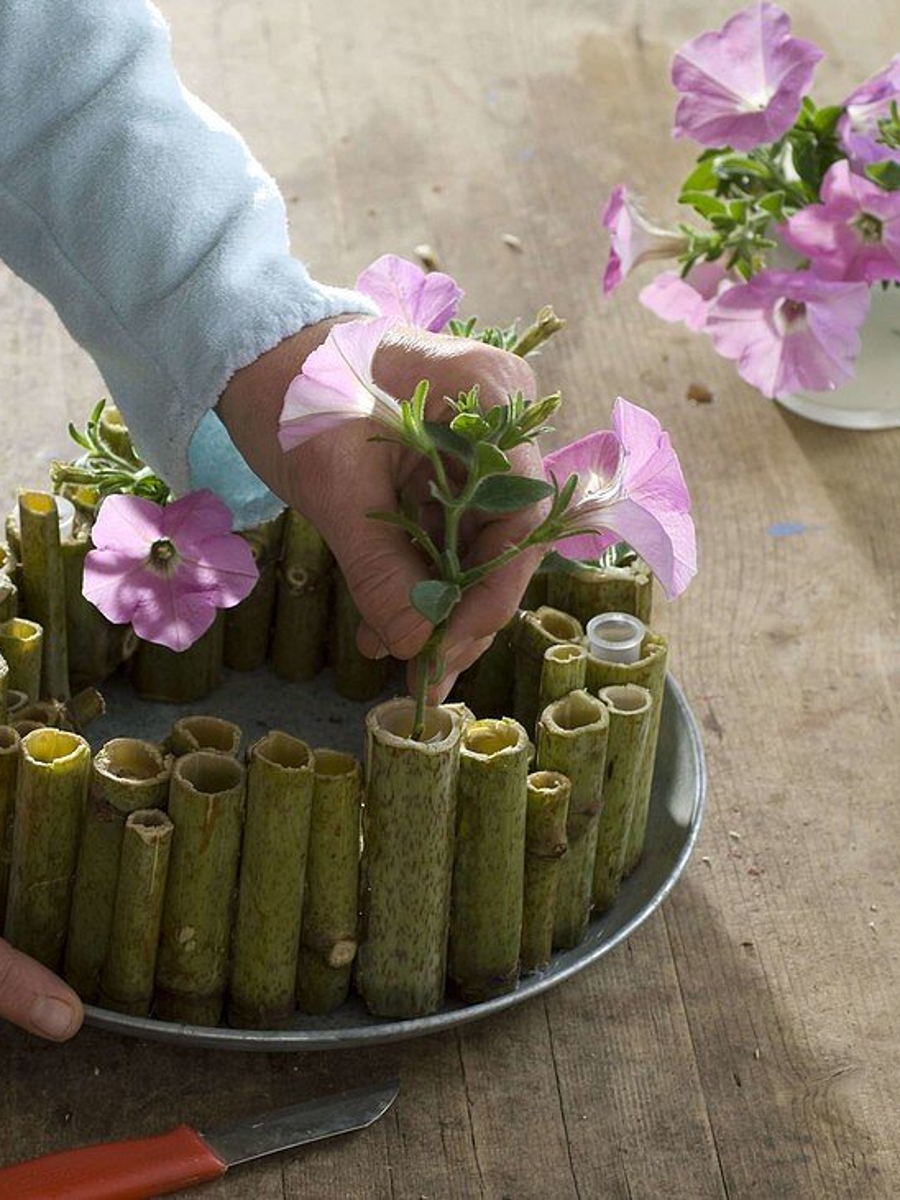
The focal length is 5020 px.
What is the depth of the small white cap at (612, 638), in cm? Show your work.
Edge pixels: (585, 634), (647, 634)
Physical size ≈ 2.0 cm
Apparent size = 647 - 585 = 62 px
Depth = focal length · physical size / apparent size = 5020 · 2.0 / 62 = 161.9 cm
